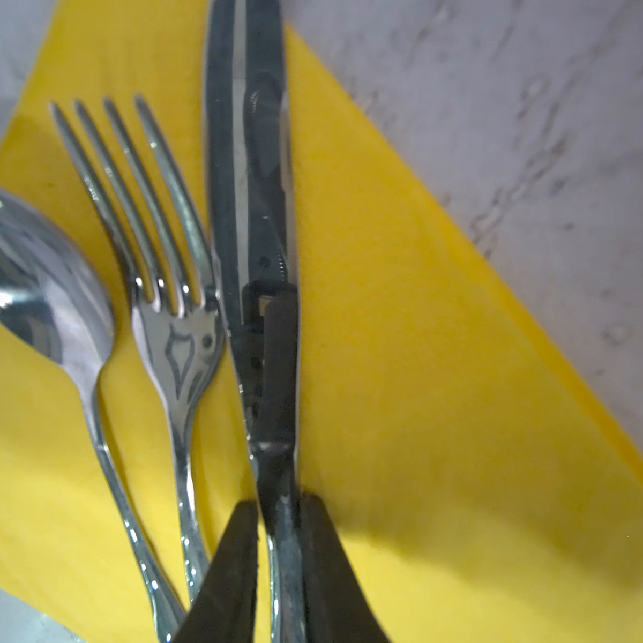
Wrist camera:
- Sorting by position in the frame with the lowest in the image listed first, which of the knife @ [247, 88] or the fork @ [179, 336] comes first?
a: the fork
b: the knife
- a: the fork
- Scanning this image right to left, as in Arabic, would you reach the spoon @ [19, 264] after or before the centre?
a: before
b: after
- b: after
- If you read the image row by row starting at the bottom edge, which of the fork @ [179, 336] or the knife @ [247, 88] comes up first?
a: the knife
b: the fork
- b: the fork
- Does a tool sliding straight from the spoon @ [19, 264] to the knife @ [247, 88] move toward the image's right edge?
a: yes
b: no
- a: yes
